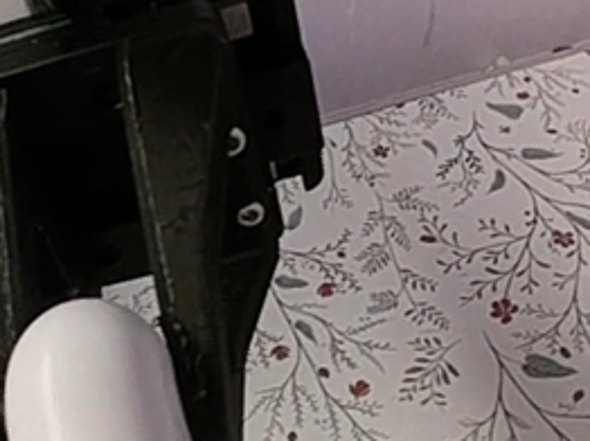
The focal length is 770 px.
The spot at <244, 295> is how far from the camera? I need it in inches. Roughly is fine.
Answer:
The spot at <244, 295> appears at a camera distance of 6 in.
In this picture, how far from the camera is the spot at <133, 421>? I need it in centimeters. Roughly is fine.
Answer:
The z-distance from the camera to the spot at <133, 421> is 10 cm.
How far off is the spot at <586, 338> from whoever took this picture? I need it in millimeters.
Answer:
The camera sees the spot at <586, 338> at a depth of 443 mm.
